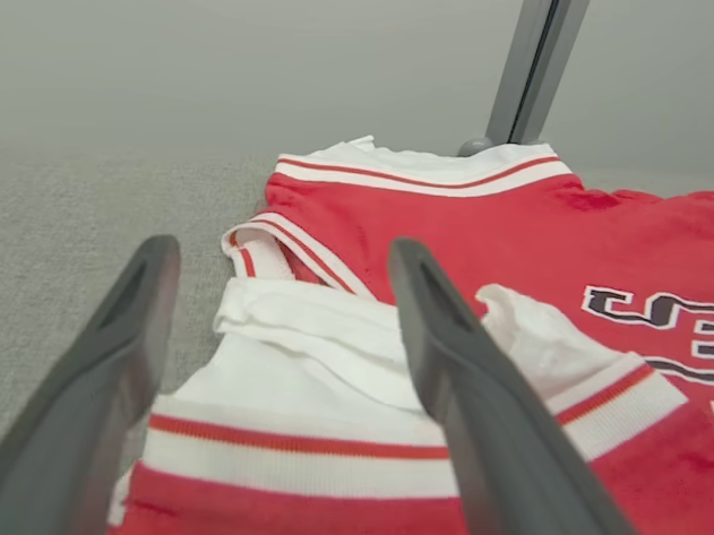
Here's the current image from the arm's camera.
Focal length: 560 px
Out of the spot at pixel <481, 452> and the spot at pixel <342, 28>, closest to the camera is the spot at pixel <481, 452>.
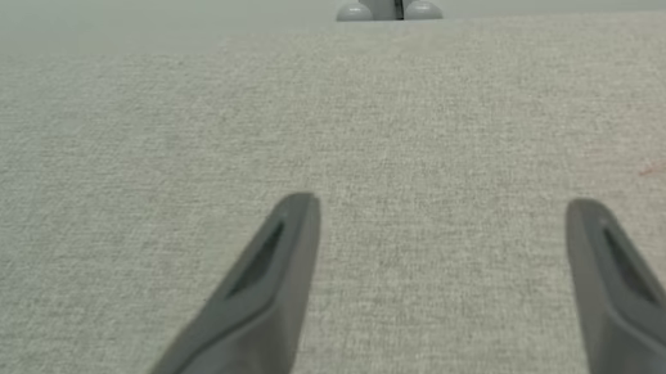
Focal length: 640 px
Out of the spot at pixel <297, 294> and the spot at pixel <360, 95>, closest to the camera is the spot at pixel <297, 294>.
